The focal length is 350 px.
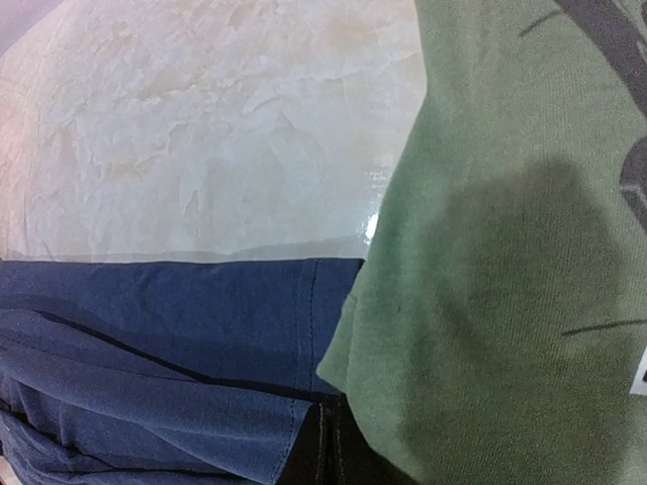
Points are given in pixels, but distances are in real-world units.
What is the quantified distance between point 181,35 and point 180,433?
0.239 metres

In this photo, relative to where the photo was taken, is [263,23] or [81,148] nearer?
[263,23]

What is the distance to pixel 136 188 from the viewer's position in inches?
7.13

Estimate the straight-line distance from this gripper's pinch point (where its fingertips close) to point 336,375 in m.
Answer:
0.039

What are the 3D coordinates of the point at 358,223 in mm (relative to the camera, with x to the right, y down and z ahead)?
(13, -7, 139)

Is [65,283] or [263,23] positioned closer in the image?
[263,23]

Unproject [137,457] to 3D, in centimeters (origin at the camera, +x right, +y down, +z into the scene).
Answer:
(-12.0, 13.8, 16.8)

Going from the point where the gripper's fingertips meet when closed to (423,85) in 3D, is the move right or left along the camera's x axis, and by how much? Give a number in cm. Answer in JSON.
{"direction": "right", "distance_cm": 4.1}

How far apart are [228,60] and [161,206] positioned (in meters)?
0.089

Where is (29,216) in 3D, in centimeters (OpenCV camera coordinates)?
(-26.5, -2.2, 23.0)

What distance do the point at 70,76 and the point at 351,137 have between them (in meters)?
0.278

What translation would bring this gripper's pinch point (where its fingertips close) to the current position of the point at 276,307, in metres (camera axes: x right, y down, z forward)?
(-0.022, -0.024, 0.054)

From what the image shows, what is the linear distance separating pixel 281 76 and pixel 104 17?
225 millimetres

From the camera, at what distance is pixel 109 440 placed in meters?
0.175

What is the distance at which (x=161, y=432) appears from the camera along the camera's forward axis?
6.30 inches

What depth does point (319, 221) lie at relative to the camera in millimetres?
144

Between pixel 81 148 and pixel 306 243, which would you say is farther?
pixel 81 148

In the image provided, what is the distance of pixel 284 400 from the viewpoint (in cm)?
14.0

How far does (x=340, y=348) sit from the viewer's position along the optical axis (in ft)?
0.433

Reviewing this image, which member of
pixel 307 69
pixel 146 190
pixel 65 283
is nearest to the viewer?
pixel 307 69

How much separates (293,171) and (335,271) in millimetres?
48

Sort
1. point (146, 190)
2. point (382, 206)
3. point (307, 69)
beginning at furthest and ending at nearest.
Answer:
point (146, 190) → point (307, 69) → point (382, 206)

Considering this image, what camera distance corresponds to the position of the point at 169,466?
16.1cm

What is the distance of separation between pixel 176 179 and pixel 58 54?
0.268m

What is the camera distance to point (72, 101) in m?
0.220

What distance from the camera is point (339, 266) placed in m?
0.139

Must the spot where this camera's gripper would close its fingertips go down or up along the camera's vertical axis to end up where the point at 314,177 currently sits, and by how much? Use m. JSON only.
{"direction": "up", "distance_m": 0.080}
